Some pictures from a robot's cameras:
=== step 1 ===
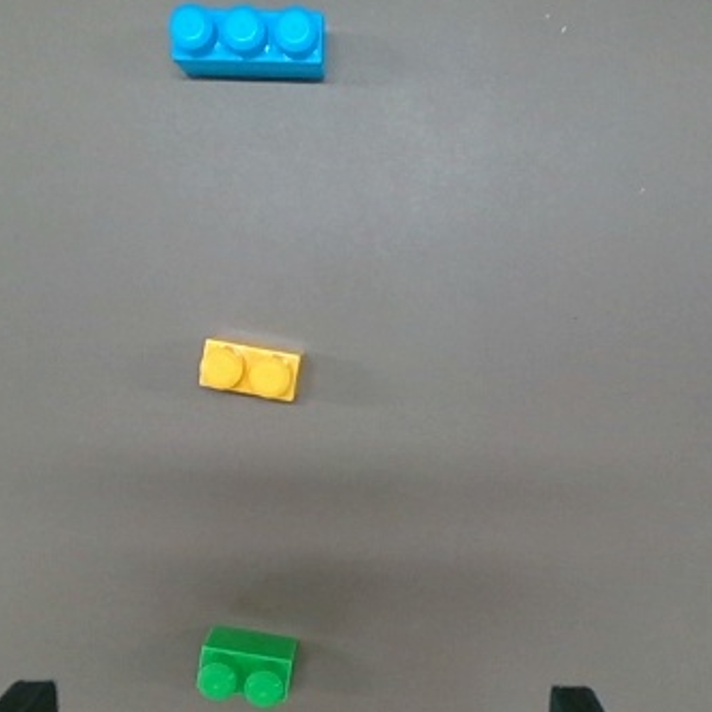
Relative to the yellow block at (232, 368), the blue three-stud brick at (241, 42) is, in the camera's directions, 1cm right, 20cm up and 2cm back.
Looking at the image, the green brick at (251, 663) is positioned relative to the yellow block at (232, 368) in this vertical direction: down.
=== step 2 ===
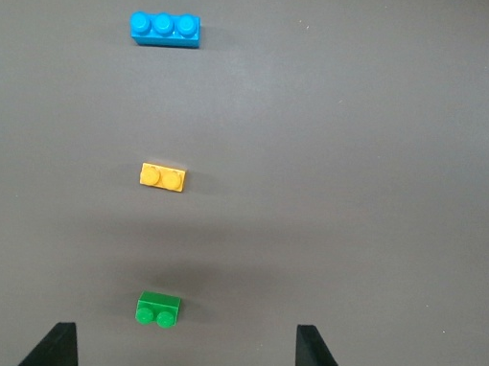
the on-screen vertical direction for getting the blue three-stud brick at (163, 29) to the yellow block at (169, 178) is down
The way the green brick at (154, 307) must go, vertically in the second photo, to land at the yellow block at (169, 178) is up.
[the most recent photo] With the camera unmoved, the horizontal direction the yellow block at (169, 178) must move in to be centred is right.
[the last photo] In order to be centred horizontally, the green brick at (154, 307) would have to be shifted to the right.
